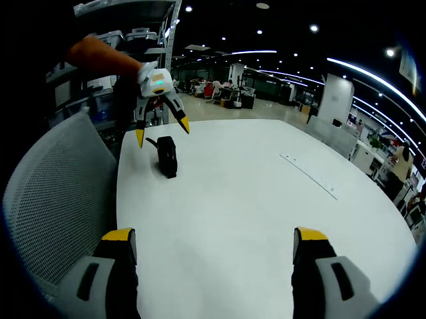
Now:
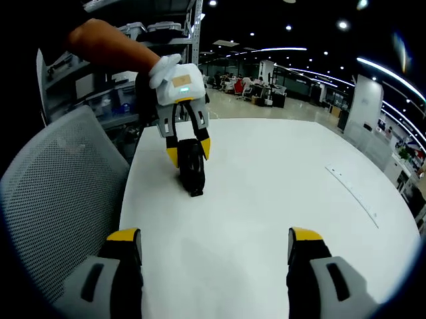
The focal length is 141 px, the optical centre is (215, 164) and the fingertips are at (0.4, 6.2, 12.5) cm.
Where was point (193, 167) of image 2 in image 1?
[168, 155]
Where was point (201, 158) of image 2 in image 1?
[174, 149]
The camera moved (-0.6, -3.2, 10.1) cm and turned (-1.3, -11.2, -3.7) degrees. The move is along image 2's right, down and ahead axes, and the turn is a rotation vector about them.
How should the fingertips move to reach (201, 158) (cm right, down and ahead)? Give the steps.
Match in image 1: (174, 149)
Lens distortion: too large to triangulate
Depth by eye ~ 25.6 cm
Right of the camera = (x - centre x) * depth / focal length = (201 - 215) * 25.6 / 141 = -2.5 cm
Down from the camera = (y - centre y) * depth / focal length = (158 - 164) * 25.6 / 141 = -1.1 cm
From the fingertips = (right, down, depth) - fingertips = (-2.5, -1.1, 25.6) - (0.4, 6.2, 12.5) = (-2.9, -7.3, 13.1) cm
Would closing now pinch that exact spot? no
